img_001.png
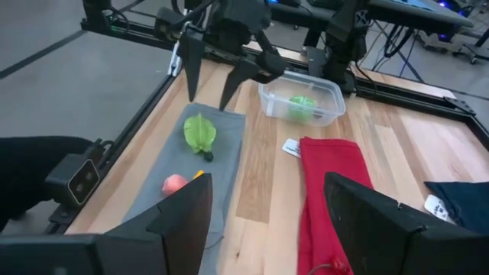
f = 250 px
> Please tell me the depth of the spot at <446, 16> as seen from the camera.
About 0.89 m from the camera.
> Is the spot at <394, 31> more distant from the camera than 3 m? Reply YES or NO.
NO
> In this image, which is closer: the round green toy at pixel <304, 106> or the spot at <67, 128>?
The round green toy at pixel <304, 106> is the nearer one.
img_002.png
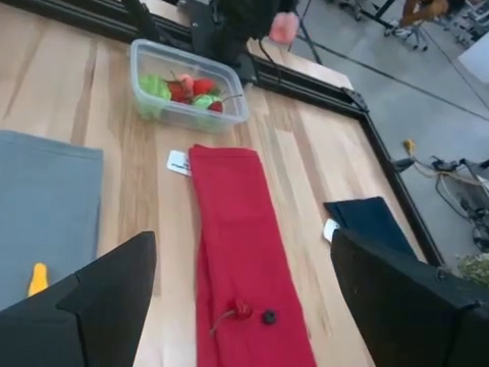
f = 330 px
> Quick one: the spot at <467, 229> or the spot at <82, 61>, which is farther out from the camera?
I'd go with the spot at <467, 229>.
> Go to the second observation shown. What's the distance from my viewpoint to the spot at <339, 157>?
Somewhere near 0.66 m.
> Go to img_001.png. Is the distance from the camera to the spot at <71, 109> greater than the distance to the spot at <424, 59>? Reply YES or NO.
NO
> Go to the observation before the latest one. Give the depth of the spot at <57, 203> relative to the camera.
I'd say 0.30 m.
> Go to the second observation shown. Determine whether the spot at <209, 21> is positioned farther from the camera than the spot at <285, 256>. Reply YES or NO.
YES
